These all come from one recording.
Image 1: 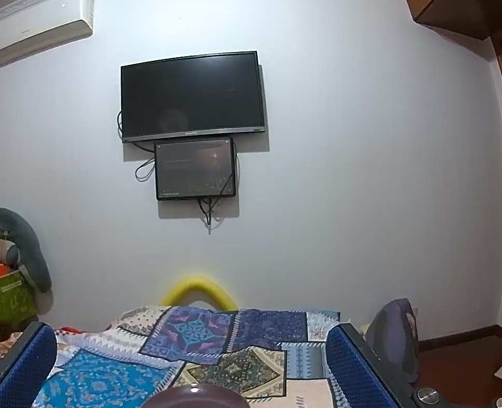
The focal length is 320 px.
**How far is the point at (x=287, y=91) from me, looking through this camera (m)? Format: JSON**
{"answer_m": 1.62}

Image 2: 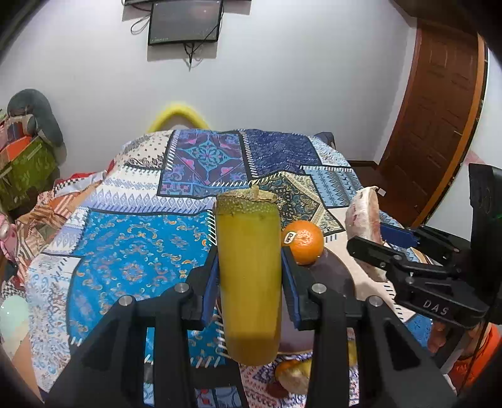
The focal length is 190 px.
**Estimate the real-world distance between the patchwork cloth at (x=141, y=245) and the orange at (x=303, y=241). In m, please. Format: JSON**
{"answer_m": 0.24}

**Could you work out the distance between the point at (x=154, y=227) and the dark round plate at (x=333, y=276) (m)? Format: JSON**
{"answer_m": 0.30}

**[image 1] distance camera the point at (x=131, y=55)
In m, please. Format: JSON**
{"answer_m": 1.59}

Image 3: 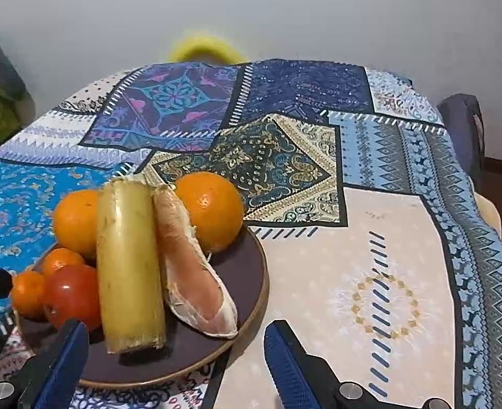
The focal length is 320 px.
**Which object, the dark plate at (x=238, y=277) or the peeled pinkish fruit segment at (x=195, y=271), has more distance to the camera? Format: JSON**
{"answer": "dark plate"}

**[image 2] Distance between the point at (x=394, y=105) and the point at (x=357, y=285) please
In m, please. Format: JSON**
{"answer_m": 2.17}

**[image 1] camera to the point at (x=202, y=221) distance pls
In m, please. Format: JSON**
{"answer_m": 1.62}

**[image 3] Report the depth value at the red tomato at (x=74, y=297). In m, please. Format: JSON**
{"answer_m": 0.17}

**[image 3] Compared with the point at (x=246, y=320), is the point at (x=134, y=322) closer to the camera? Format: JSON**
{"answer": true}

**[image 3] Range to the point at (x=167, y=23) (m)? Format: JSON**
{"answer_m": 1.12}

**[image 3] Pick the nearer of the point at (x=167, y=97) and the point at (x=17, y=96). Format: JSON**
{"answer": "point at (x=167, y=97)"}

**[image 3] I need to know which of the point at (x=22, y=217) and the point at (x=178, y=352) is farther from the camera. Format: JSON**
{"answer": "point at (x=22, y=217)"}

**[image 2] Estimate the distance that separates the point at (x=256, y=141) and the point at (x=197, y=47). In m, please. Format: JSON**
{"answer_m": 0.83}

